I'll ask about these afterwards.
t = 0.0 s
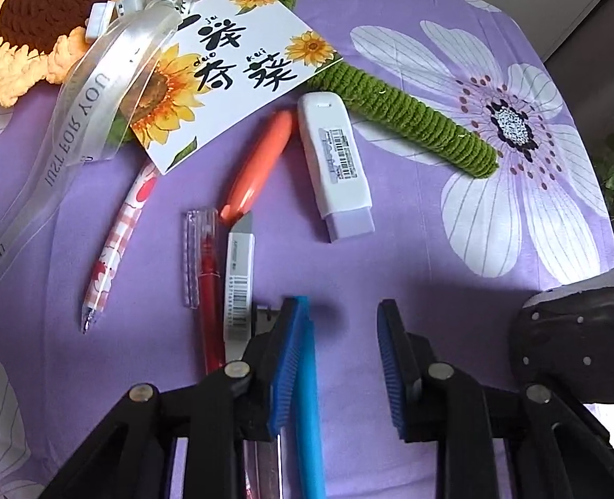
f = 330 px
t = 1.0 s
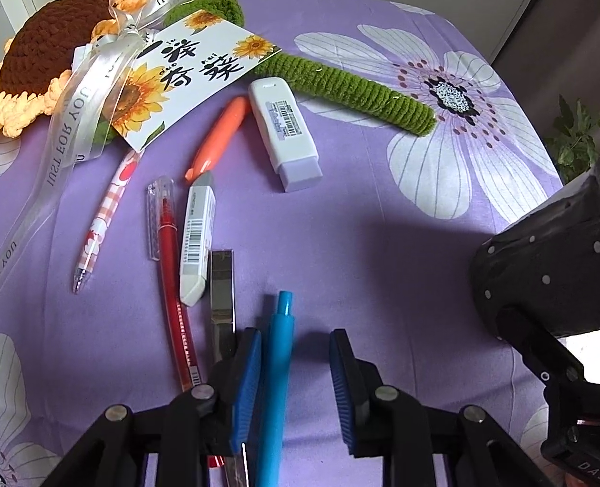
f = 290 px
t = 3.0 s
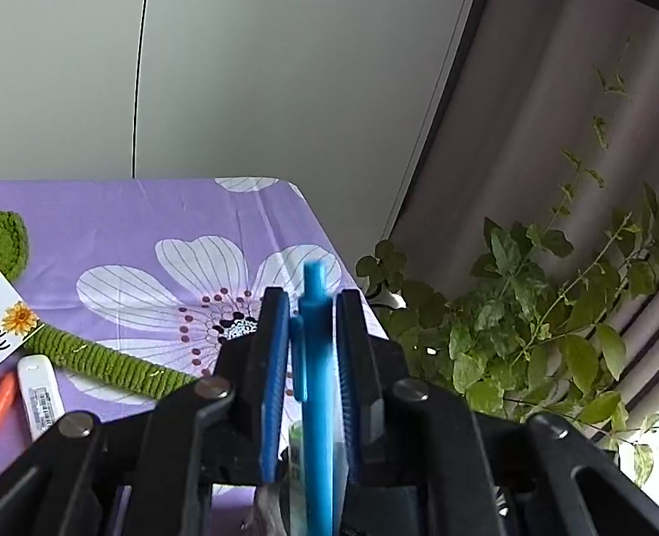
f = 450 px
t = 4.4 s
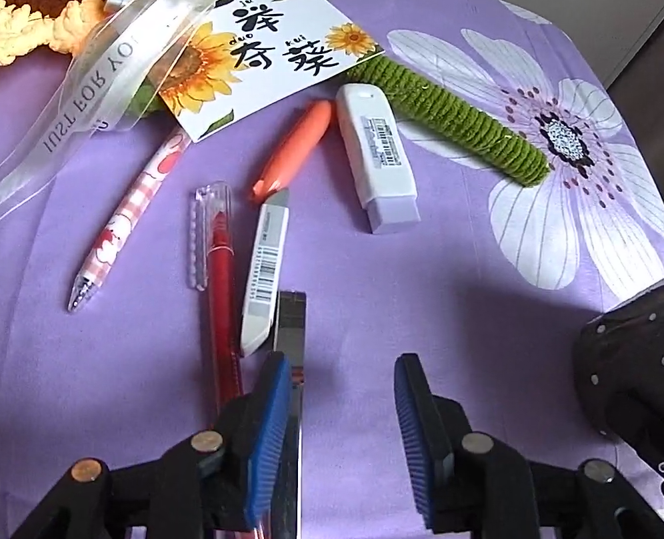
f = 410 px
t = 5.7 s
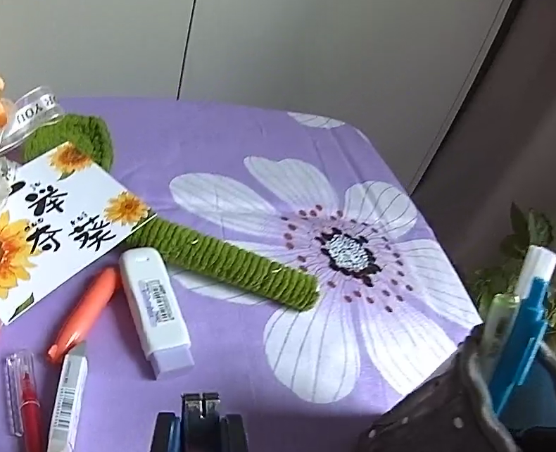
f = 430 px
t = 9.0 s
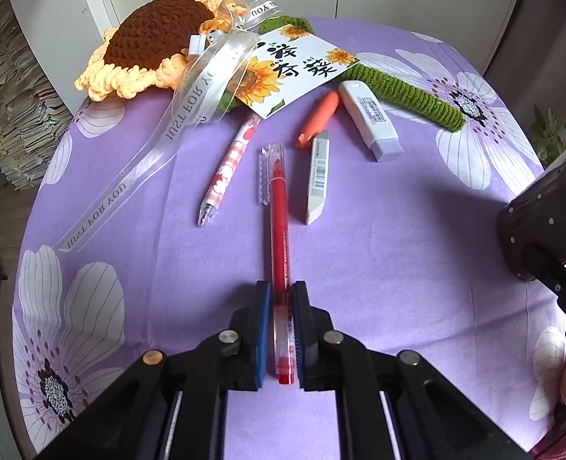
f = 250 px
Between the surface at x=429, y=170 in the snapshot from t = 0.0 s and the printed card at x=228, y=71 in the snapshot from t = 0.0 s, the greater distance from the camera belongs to the surface at x=429, y=170 in the snapshot from t = 0.0 s.
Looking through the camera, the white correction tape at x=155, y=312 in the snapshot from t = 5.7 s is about 8.3 inches away.
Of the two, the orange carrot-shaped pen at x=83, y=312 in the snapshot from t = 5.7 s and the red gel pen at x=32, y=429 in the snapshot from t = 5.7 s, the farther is the orange carrot-shaped pen.
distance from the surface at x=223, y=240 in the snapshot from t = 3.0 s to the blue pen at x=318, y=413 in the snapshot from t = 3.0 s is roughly 11.4 inches
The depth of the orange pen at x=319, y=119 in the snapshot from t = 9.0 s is 6.4 inches.
